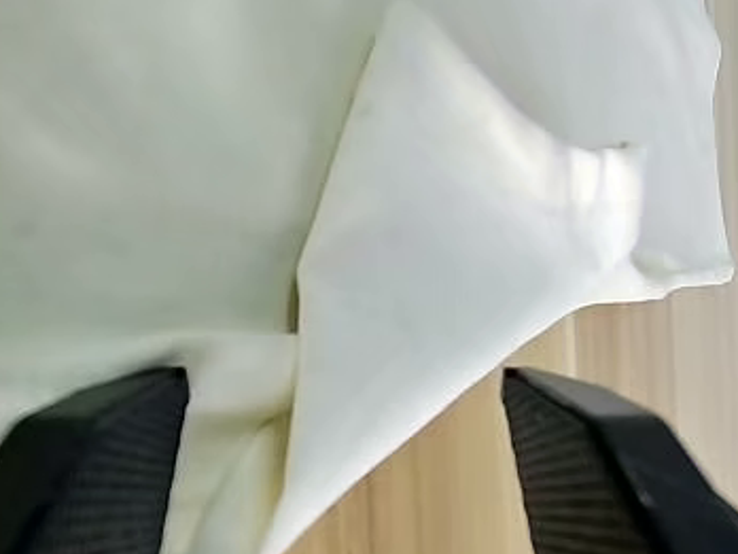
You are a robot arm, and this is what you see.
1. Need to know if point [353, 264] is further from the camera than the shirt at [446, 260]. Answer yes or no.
No.
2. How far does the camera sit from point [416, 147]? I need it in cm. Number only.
17.0
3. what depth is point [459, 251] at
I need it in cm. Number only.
17.9
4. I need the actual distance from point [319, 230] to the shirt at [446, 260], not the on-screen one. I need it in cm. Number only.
4.7
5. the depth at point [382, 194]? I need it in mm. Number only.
158
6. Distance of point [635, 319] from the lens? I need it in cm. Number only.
28.8
